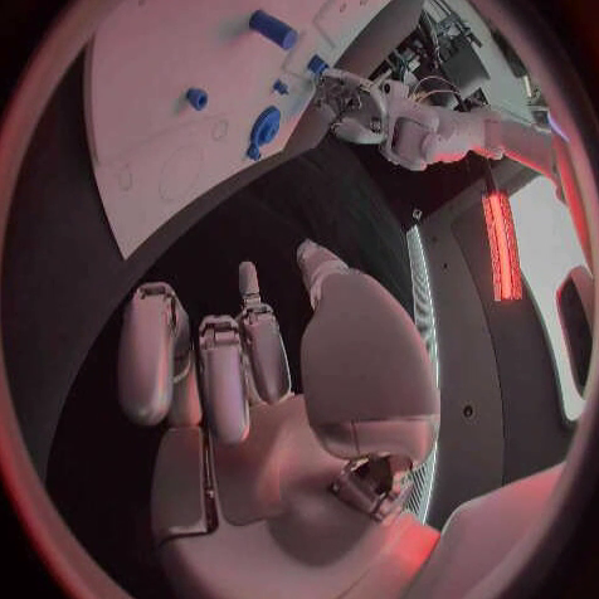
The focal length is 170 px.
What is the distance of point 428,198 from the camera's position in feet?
6.618

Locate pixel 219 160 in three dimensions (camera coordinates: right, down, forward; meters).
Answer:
(-0.109, -0.153, 0.188)

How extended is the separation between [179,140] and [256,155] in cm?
15.3

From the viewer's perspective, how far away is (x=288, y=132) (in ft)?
1.007

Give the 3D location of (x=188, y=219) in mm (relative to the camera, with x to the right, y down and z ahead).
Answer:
(-178, -103, 226)

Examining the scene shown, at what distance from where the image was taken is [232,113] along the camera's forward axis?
0.140 m

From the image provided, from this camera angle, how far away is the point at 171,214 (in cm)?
17.0

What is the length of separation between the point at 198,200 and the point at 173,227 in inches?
2.04

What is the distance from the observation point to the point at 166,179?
0.127m

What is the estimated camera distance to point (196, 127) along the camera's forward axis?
0.378 feet

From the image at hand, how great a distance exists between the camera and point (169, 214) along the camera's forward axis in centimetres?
16.5

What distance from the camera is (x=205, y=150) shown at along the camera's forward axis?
0.496 feet

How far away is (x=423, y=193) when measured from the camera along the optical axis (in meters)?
2.010

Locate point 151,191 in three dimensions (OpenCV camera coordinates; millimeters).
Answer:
(-146, -86, 117)
